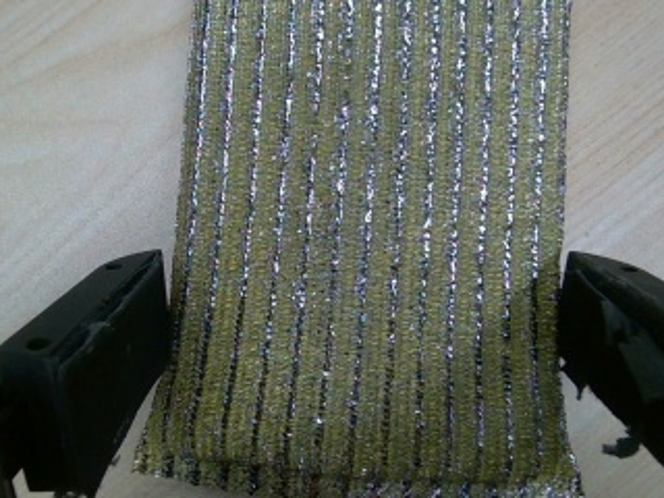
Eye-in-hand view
Is it the point at (480, 397) or the point at (86, 349) that's closer to the camera?
Answer:
point at (86, 349)
The point at (648, 281) — depth, in cm? Leave out the unit.
Answer:
7.4
Tell me how far into the scene the point at (461, 386) sits, measured from the camera. Report lengths in cm. Leave out the unit.
Answer:
8.5
Camera-to-point at (474, 113) range, in cm? Leave out the unit.
Answer:
9.3
